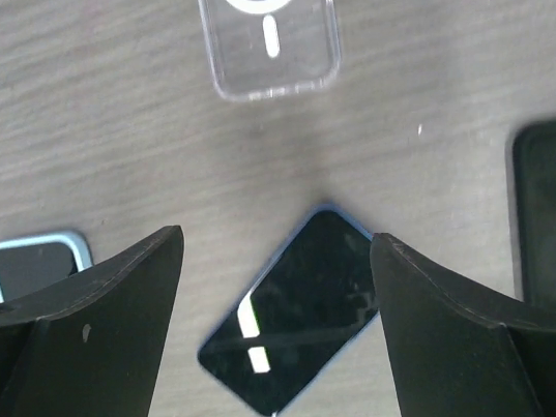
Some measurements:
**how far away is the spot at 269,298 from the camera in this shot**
10.1 inches

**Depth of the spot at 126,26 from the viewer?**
9.7 inches

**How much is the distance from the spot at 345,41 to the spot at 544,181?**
5.2 inches

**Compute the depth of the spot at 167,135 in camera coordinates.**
10.1 inches

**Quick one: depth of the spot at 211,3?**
9.2 inches

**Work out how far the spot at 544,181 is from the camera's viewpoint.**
8.5 inches

